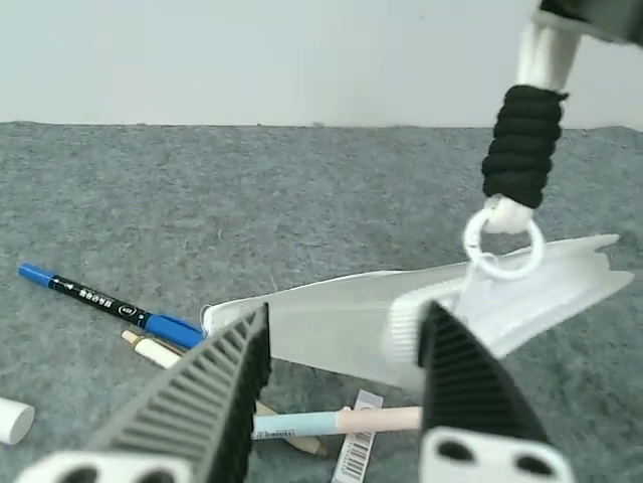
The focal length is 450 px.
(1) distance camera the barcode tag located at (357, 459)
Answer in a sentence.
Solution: The depth of the barcode tag located at (357, 459) is 27.0 cm.
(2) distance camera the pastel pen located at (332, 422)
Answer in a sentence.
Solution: The depth of the pastel pen located at (332, 422) is 27.4 cm.
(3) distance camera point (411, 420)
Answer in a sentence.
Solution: The depth of point (411, 420) is 28.4 cm.
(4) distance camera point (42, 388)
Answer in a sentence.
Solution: The depth of point (42, 388) is 27.4 cm.
